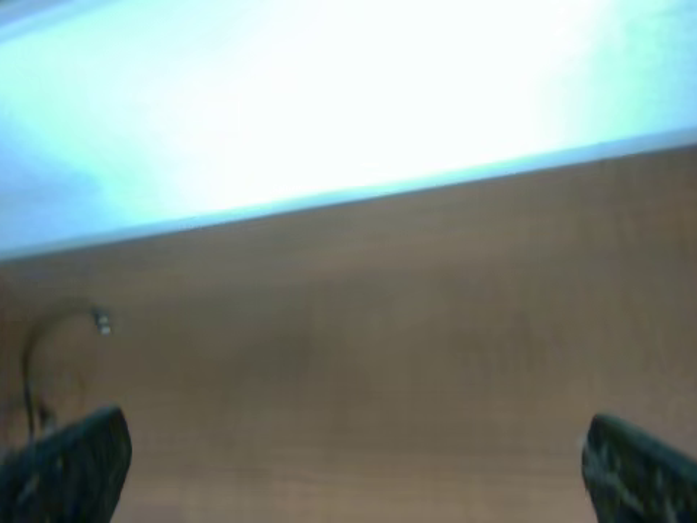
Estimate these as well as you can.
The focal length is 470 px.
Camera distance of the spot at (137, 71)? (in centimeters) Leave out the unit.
61.3
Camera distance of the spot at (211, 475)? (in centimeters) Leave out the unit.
53.9
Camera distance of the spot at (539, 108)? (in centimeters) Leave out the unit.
60.8
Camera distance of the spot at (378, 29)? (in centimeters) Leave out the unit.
54.4
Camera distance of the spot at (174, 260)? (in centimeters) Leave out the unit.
77.7
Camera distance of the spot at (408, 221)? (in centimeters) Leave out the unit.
66.5
